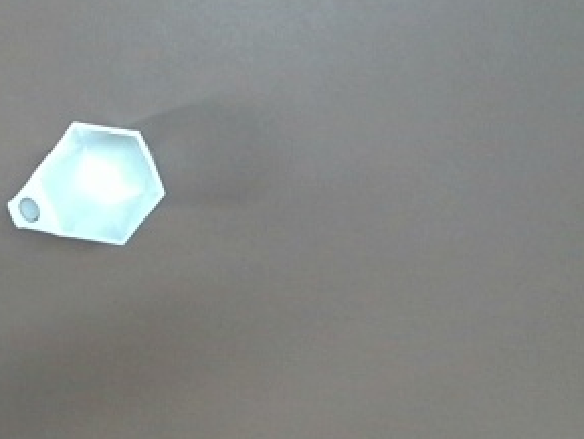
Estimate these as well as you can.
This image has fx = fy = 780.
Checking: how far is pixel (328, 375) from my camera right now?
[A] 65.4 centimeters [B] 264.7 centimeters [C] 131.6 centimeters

A

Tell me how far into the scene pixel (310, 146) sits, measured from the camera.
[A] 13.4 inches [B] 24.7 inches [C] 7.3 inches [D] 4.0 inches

B

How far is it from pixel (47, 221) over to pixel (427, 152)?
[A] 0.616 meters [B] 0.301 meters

B

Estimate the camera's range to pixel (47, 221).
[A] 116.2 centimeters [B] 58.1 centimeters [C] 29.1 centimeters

B

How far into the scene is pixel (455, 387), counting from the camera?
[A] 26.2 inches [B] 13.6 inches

A

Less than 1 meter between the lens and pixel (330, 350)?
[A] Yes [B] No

A

